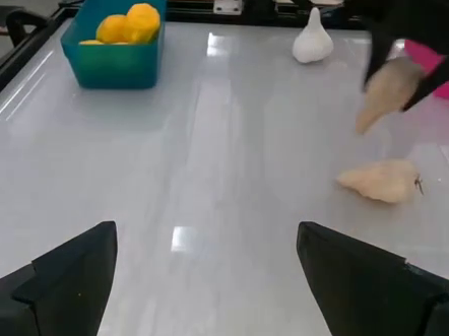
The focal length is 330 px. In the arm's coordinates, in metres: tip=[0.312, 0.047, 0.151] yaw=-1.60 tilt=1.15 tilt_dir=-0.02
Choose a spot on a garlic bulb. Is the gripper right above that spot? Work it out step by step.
Garlic bulb: at (392, 84)
Spot straight below the gripper: below the picture
Offset right in the picture ≈ 0.167 m
Offset up in the picture ≈ 0.187 m
Picture right, in the arm's axes = (cos(yaw), sin(yaw)) = (cos(-1.60), sin(-1.60)) = (-0.029, -1.000)
Picture up, in the arm's axes = (-sin(yaw), cos(yaw)) = (1.000, -0.029)
Move = offset right * picture right + offset up * picture up = 0.167 * (-0.029, -1.000) + 0.187 * (1.000, -0.029) = (0.182, -0.172) m
New position = tip + move = (0.312, 0.047) + (0.182, -0.172) = (0.494, -0.125) m
Distance to move = sqrt(0.182^2 + (-0.172)^2) = 0.250 m
Lined up (within 0.02 m)? 0.250 >= 0.02, so no
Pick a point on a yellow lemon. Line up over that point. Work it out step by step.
Yellow lemon: at (143, 17)
Spot straight below the gripper: below the picture
Offset right in the picture ≈ -0.059 m
Offset up in the picture ≈ 0.395 m
Picture right, in the arm's axes = (cos(yaw), sin(yaw)) = (cos(-1.60), sin(-1.60)) = (-0.029, -1.000)
Picture up, in the arm's axes = (-sin(yaw), cos(yaw)) = (1.000, -0.029)
Move = offset right * picture right + offset up * picture up = -0.059 * (-0.029, -1.000) + 0.395 * (1.000, -0.029) = (0.397, 0.048) m
New position = tip + move = (0.312, 0.047) + (0.397, 0.048) = (0.709, 0.095) m
Distance to move = sqrt(0.397^2 + 0.048^2) = 0.400 m
Lined up already (within 0.02 m)? 0.400 >= 0.02, so no
